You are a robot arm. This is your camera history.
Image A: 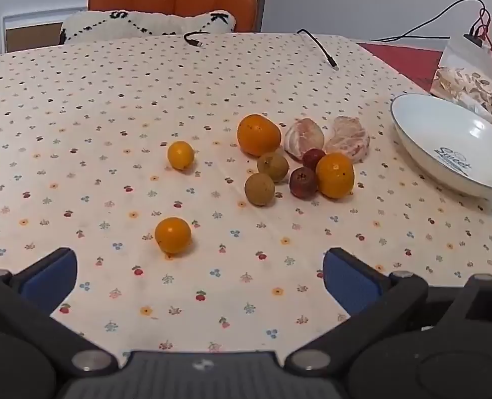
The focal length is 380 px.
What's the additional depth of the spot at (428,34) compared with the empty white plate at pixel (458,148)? about 0.587 m
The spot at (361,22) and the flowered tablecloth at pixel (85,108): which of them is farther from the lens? the spot at (361,22)
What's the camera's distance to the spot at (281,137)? about 0.399 m
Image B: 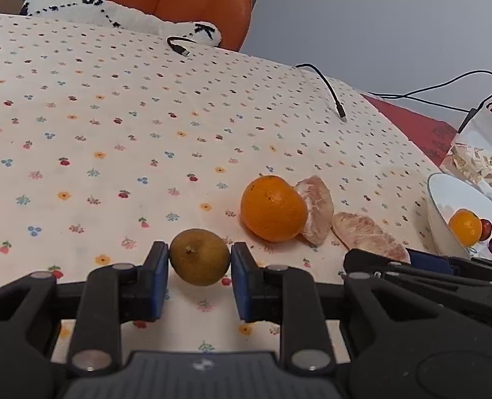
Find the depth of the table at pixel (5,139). about 0.205 m
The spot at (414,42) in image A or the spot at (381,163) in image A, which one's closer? the spot at (381,163) in image A
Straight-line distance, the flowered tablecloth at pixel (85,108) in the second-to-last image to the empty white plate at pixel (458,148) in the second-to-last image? about 0.472 m
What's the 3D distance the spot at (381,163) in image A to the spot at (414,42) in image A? about 0.935 m
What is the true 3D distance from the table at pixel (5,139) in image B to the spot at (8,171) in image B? about 0.034 m
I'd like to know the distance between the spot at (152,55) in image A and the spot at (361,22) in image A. about 1.066 m
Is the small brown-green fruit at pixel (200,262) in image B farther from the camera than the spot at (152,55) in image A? no
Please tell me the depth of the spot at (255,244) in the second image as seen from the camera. about 0.234 m
